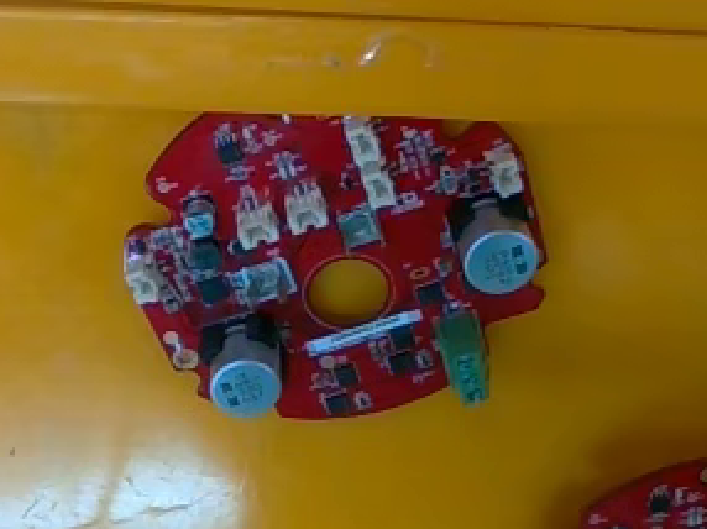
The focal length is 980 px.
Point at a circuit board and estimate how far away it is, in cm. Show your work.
Position in the image: (243, 218)
Endpoints: (124, 264), (534, 272)
Span in pixels = sqrt((534 - 124)**2 + (272 - 264)**2) = 410 px
Physical span ~ 8.9 cm
Distance = focal length * physical span / span in pixels = 980 * 8.9 / 410 = 21.3 cm
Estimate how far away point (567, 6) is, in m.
0.145
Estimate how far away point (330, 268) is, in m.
0.226
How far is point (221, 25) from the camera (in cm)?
14.4
